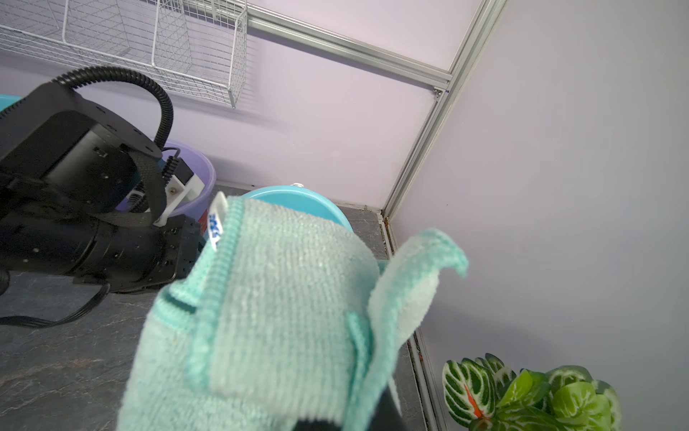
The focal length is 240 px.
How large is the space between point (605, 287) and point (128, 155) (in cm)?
48.7

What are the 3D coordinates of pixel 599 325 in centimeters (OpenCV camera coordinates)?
(29.9, 12.5, 28.3)

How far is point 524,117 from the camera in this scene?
1.357ft

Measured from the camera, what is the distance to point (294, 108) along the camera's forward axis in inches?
23.71

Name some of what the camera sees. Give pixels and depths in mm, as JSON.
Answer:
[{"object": "cloth", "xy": [279, 317], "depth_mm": 65}]

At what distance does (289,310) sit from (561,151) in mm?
444

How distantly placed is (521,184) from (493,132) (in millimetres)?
125

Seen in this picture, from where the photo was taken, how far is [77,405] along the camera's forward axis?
320mm

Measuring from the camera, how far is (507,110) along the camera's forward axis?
44.8 centimetres

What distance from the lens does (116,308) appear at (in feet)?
1.335

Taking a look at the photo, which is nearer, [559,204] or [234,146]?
[559,204]

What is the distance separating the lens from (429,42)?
1.801ft

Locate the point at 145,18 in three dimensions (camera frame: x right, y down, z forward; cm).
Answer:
(-39.0, -34.8, 46.9)

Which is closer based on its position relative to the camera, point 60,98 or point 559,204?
point 60,98

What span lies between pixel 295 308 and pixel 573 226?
408 mm

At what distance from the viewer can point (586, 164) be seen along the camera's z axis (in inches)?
12.44

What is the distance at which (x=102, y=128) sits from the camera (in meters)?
0.157

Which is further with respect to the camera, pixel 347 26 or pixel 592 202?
pixel 347 26
